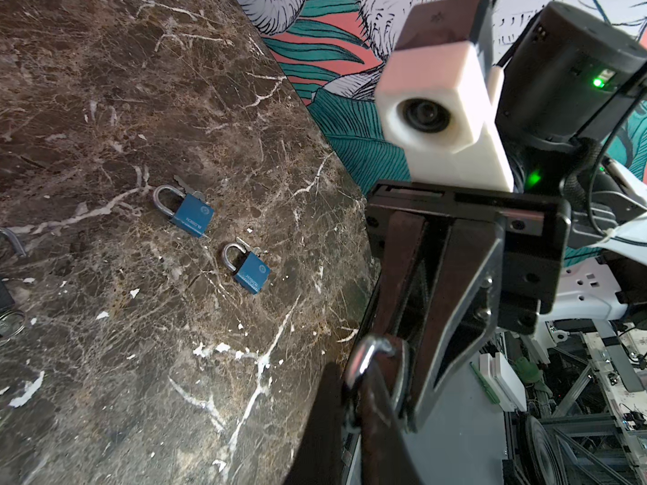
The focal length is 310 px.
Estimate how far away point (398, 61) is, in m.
0.107
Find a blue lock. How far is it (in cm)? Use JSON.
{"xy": [253, 272], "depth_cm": 37.1}
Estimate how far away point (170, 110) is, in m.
0.386
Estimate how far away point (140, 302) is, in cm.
27.9
